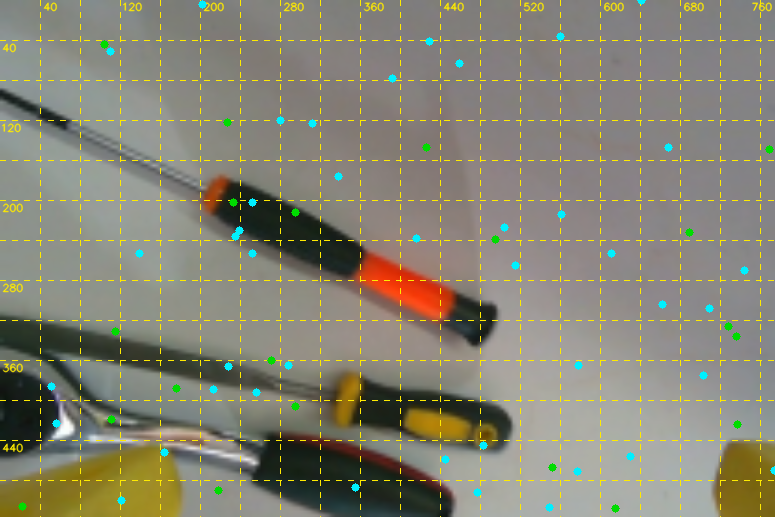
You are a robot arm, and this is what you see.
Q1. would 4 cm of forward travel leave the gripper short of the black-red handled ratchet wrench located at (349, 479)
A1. Yes.

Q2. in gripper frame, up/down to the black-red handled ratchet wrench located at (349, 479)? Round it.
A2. Down by 6 cm.

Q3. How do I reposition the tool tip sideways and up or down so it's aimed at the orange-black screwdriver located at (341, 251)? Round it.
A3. Left by 3 cm, up by 1 cm.

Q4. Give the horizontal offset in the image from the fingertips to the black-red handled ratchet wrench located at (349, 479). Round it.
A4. Left by 3 cm.

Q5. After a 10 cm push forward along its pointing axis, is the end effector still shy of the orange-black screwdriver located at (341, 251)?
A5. No.

